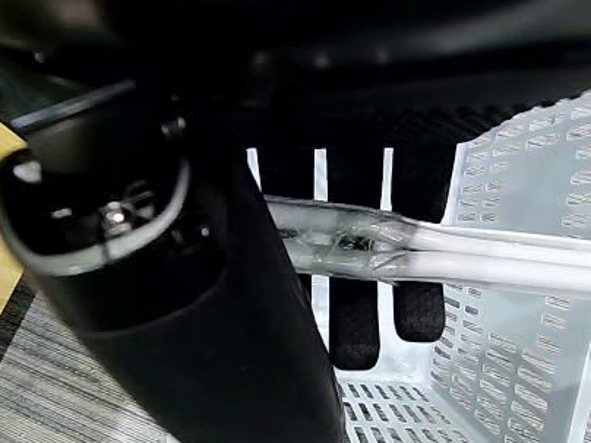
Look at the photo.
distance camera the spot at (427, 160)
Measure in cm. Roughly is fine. 11 centimeters.
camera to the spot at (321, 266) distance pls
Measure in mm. Approximately 100 millimeters.
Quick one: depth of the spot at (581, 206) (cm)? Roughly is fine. The depth is 27 centimeters.
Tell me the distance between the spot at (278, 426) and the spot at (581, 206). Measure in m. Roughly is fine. I get 0.27 meters.
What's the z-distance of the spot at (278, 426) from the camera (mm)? I'd say 73 millimeters.
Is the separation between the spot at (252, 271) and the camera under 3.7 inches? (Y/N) Y
